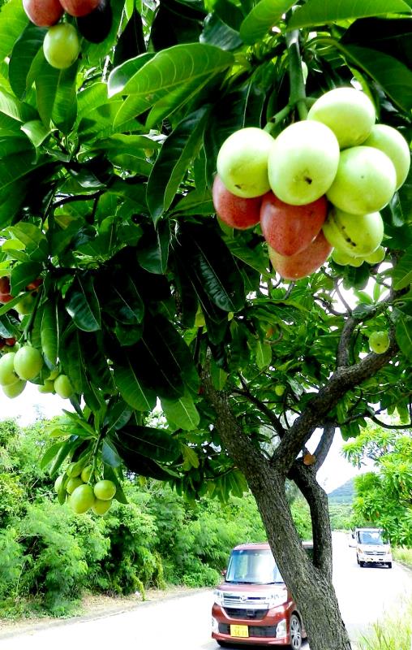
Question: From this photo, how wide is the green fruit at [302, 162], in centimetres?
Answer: 6 cm

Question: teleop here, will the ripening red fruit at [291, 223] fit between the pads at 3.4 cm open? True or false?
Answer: False

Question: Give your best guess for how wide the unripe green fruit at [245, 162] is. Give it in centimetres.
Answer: 4 cm

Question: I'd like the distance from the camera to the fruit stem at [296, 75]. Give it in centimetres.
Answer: 78 cm

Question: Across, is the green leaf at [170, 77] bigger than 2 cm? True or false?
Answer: True

